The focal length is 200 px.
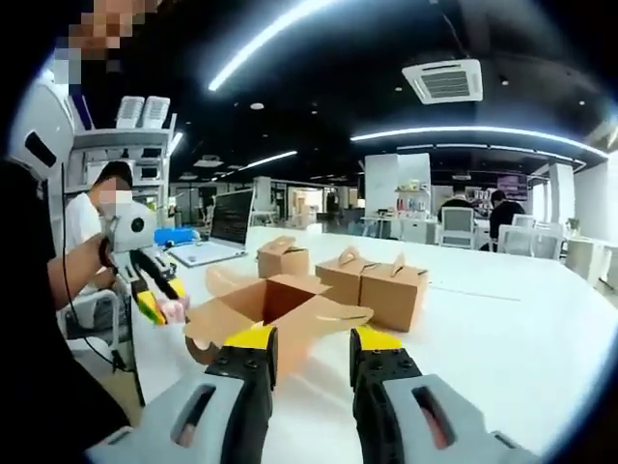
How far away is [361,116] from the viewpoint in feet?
10.421

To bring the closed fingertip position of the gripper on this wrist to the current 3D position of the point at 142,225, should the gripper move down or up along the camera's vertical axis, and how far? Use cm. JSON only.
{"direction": "up", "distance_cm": 6.6}

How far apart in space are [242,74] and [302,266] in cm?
285.6

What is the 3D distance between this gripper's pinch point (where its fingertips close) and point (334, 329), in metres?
0.056

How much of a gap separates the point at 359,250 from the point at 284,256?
1.583 ft

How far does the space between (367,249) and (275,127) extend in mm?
3836

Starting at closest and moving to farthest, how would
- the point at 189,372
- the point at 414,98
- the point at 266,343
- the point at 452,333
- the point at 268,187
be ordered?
1. the point at 266,343
2. the point at 189,372
3. the point at 452,333
4. the point at 414,98
5. the point at 268,187

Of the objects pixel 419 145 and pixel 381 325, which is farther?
pixel 419 145

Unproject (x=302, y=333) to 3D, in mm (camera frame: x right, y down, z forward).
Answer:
(-10, 91, 171)

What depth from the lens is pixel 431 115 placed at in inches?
103.49

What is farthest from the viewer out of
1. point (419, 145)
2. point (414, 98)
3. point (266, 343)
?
point (419, 145)

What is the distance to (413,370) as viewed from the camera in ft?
0.194

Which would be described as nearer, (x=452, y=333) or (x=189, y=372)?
(x=189, y=372)

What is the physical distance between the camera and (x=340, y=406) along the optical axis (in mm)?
151

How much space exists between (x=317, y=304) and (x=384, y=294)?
12.9cm

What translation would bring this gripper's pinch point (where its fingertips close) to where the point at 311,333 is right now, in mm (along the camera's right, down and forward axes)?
(-13, 36, 43)

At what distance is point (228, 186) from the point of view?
5286mm

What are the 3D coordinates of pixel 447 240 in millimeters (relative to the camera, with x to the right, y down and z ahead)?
(1713, 88, 2197)

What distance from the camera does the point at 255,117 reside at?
130.67 inches

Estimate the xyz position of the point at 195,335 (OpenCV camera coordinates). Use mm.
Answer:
(-112, 98, 152)

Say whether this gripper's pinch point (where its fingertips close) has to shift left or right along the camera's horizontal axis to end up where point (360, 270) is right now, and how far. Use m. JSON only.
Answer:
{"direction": "right", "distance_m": 0.070}

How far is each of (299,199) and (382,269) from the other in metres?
5.056

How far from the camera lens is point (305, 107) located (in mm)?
3044

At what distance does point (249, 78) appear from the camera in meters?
2.130

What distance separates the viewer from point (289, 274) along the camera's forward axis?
1.562 ft

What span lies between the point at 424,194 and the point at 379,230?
143.9 cm

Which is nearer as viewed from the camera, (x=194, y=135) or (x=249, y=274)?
(x=249, y=274)
